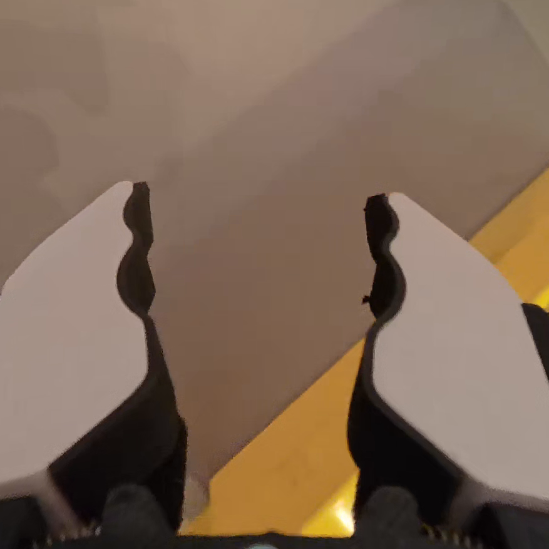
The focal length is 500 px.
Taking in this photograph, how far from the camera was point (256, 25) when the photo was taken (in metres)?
0.244

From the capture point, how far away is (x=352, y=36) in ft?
0.841

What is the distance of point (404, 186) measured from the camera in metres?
0.269

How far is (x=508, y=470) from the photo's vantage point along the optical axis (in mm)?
66

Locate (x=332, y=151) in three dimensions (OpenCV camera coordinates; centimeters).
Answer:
(3.0, -6.5, 25.8)

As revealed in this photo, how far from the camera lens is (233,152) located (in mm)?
245

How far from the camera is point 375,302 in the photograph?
0.110 m

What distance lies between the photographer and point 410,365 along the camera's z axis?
79mm

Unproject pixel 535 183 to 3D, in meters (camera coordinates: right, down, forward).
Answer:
(0.146, -0.052, 0.283)

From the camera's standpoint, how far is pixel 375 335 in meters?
0.084

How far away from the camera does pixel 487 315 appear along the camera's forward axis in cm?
8.8
